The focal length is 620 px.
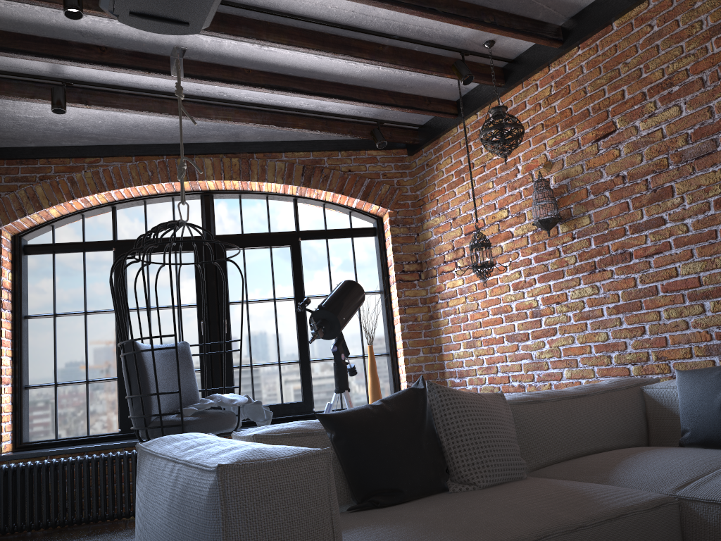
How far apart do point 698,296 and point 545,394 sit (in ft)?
3.11

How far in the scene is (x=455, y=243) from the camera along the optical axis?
467 cm

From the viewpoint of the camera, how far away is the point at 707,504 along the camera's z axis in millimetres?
1778

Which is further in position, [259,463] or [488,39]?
[488,39]

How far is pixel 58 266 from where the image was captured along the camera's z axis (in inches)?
1551

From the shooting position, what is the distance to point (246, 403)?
3.37m

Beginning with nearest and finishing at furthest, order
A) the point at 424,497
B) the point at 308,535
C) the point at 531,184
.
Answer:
the point at 308,535 < the point at 424,497 < the point at 531,184

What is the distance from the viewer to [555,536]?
63.6 inches

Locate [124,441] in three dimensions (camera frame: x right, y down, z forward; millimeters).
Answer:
(-1705, 1203, 4505)

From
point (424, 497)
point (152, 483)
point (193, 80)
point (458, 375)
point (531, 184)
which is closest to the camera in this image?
point (152, 483)

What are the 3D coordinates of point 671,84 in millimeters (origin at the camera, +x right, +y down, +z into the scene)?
(1547, -944, 3108)

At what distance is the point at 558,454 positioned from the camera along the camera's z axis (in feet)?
8.34

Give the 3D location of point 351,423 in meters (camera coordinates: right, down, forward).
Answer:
(-0.03, 0.48, 2.03)

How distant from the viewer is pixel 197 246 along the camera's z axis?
5.02 meters

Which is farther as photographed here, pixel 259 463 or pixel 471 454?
pixel 471 454

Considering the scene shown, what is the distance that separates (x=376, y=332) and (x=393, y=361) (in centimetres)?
3759

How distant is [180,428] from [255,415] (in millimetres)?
599

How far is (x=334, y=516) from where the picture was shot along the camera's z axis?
4.48 ft

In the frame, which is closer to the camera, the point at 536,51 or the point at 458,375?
the point at 536,51

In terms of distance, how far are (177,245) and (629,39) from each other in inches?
138

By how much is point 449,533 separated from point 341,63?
3035mm

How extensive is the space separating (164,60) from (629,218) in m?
2.73

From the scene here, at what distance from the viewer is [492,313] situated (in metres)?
4.31
